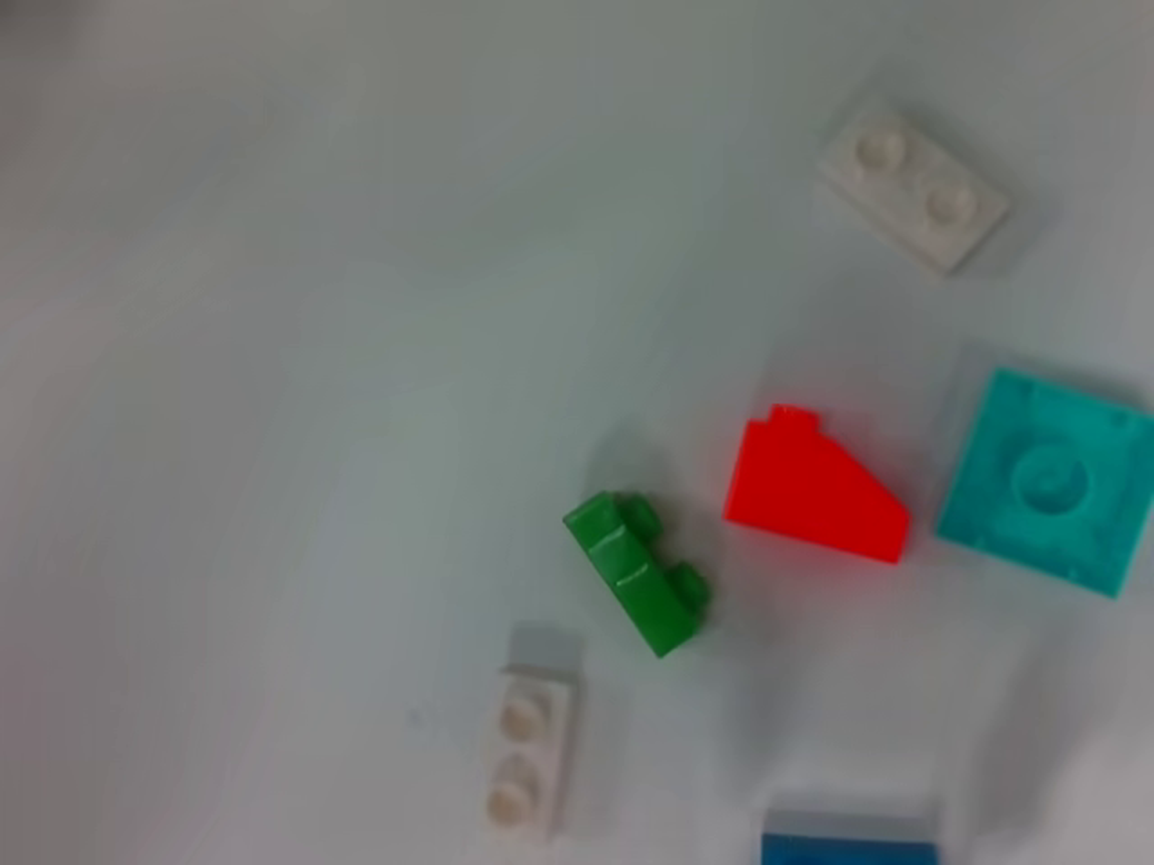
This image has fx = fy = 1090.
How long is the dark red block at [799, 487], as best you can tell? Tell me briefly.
Best guess, 0.029m.
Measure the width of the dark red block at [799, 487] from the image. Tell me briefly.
Approximately 0.019m.
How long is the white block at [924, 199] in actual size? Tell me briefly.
Looks like 0.033m.
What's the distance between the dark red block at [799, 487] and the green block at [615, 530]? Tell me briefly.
That's roughly 0.035m.
